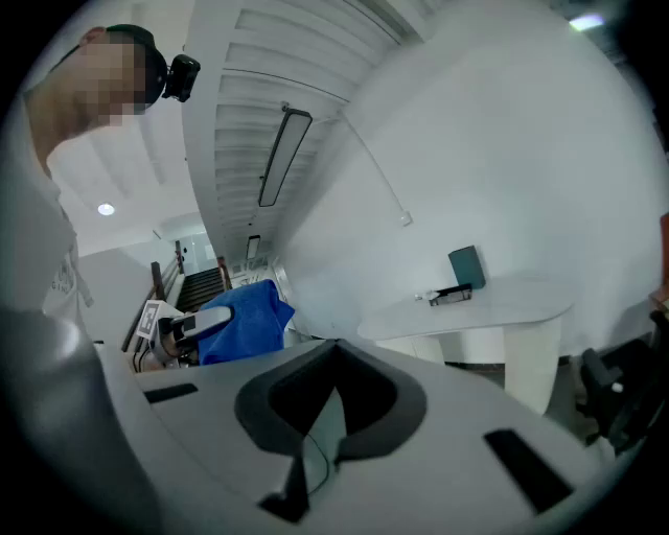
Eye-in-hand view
> Tell me the distance from the camera to the surface at (303, 245). Tell me briefly.
Approximately 253 centimetres.
> Who's farther from the camera here, the surface at (216, 223) or the surface at (394, 153)? Tell me briefly.
The surface at (216, 223) is the farther one.
> Along the viewing direction, how far away is the surface at (292, 134)? Tell me briefly.
About 98 centimetres from the camera.
> Figure out whether the surface at (310, 321) or the surface at (322, 227) is nearer the camera. Tell me briefly.
Going with the surface at (322, 227).
> Is the camera more than 200 centimetres away from the surface at (461, 190)?
No
